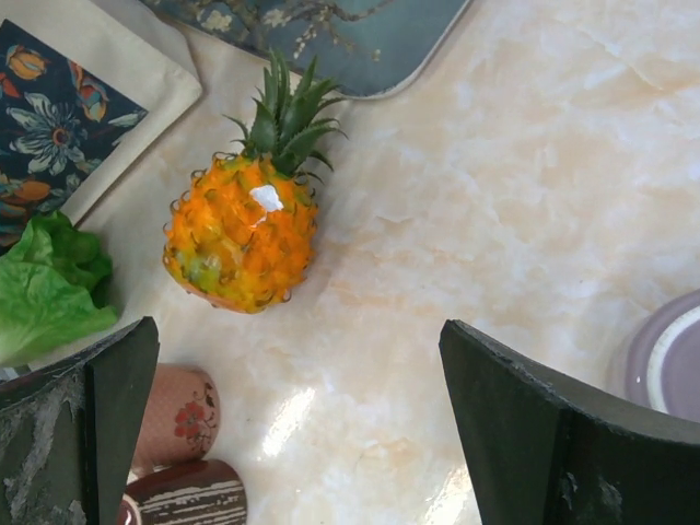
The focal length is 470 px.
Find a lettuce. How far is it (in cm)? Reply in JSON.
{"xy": [26, 308], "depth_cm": 40.4}
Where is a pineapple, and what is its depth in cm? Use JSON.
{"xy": [238, 232], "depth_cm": 29.2}
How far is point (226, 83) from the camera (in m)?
0.470
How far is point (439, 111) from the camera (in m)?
0.349
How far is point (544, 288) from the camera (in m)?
0.282
